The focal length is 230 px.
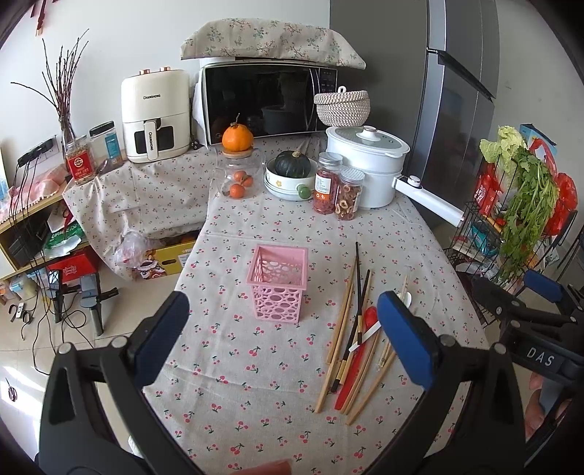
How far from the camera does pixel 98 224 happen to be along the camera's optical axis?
58.2 cm

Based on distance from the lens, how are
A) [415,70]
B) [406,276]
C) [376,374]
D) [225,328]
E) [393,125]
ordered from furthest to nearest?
1. [393,125]
2. [415,70]
3. [406,276]
4. [225,328]
5. [376,374]

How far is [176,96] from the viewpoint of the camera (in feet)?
1.754

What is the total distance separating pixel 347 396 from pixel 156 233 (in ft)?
2.276

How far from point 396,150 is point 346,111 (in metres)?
0.182

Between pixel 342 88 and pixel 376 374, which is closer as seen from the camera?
pixel 376 374

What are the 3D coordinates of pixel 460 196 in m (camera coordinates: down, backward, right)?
(-0.197, -0.990, 1.038)

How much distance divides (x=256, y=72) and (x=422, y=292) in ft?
2.277

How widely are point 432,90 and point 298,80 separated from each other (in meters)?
0.437

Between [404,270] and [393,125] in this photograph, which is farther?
[393,125]

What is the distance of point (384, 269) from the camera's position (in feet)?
1.386

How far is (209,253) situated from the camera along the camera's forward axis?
444 millimetres

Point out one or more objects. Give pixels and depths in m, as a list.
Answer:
- air fryer [155, 115]: 0.522 m

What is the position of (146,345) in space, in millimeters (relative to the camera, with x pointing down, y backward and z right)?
(43, -64, -50)

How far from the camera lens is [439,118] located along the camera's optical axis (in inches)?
20.55

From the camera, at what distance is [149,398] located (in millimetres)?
206

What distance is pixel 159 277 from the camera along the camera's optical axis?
2.482 feet

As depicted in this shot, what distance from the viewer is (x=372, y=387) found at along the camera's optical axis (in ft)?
0.770
